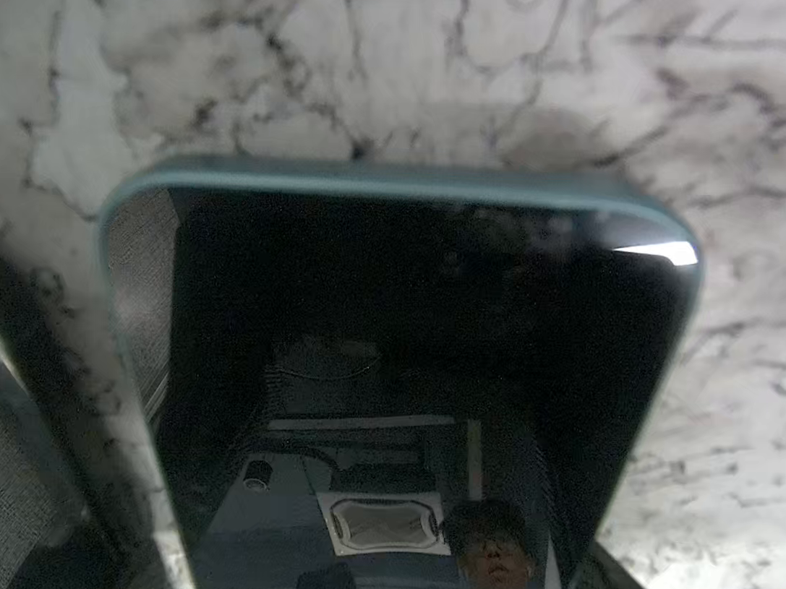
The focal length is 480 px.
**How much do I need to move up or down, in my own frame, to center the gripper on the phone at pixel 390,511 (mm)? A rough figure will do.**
up: 18

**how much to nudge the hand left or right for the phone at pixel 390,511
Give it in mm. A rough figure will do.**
right: 6

